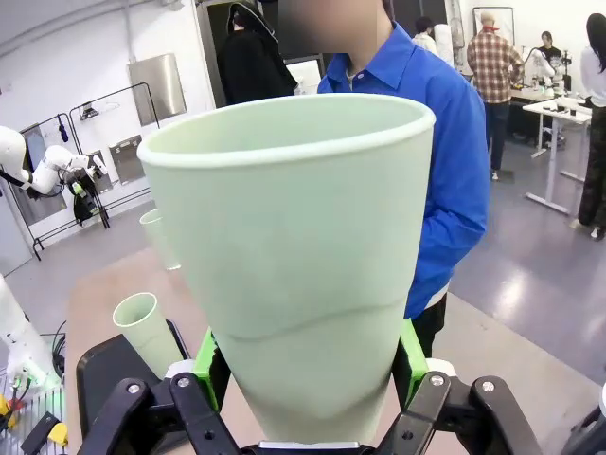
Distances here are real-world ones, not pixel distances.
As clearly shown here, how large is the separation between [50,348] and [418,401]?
1.143 meters

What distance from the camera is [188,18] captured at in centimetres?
347.7

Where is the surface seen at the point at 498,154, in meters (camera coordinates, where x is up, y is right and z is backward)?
(0.887, 2.001, -3.121)

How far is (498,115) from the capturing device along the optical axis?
9.460 feet

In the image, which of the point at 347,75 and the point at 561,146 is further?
the point at 561,146

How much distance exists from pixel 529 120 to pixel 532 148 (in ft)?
1.553

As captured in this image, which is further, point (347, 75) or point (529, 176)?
point (529, 176)

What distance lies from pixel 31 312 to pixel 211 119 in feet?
11.014

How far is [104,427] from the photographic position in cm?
7.3

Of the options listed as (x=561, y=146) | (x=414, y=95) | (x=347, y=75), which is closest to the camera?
(x=414, y=95)

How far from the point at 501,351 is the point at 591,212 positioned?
63.84 inches

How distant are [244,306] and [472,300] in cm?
206.7

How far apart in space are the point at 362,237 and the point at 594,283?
249.1cm

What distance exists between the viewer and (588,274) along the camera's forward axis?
1.760 m

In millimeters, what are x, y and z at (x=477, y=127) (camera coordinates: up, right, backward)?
(191, 294, -518)

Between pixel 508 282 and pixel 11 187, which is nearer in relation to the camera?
pixel 508 282

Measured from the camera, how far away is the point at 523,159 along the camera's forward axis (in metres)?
3.600

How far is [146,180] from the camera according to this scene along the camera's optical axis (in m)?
3.869

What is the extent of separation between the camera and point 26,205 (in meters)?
3.059

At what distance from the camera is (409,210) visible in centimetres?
7.3

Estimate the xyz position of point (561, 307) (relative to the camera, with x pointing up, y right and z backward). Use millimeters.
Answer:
(-403, 1511, -1608)

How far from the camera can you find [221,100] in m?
4.106

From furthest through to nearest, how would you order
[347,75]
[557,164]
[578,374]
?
[557,164] > [578,374] > [347,75]
